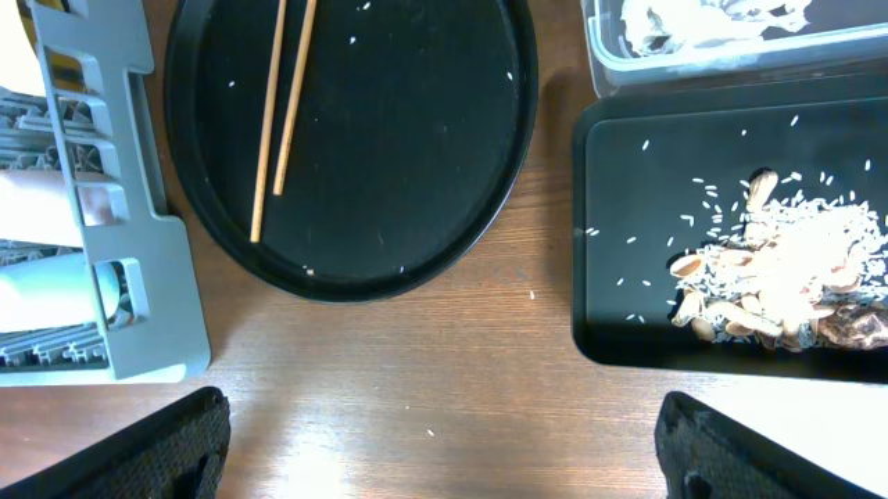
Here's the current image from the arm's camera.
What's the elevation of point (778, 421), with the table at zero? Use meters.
0.000 meters
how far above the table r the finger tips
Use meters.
0.287 meters
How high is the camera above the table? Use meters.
0.373 meters
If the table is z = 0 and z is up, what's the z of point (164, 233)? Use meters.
0.027 meters
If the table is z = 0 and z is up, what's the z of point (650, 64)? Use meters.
0.034 meters
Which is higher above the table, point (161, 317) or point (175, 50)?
point (161, 317)
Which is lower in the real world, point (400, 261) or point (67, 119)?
point (400, 261)
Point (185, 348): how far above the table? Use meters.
0.029 meters
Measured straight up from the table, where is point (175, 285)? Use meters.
0.026 meters
